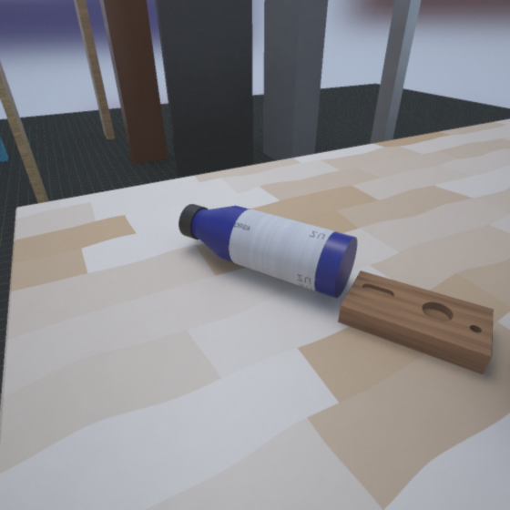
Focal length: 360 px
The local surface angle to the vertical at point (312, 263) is 25 deg.
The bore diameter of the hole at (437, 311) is 1.9 centimetres.
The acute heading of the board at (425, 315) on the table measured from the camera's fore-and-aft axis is 60 deg.
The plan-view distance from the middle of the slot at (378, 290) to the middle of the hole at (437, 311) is 3.9 centimetres.
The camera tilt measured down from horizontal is 33 deg.
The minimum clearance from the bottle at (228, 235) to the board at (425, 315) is 0.7 centimetres.
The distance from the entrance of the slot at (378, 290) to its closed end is 0.3 centimetres.
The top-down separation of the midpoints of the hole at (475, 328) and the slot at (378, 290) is 6.2 centimetres.
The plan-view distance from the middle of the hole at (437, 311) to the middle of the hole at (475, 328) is 2.3 centimetres.
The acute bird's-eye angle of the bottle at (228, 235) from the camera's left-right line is 31 deg.
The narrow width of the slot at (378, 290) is 0.9 centimetres.
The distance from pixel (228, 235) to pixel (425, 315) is 15.0 centimetres.
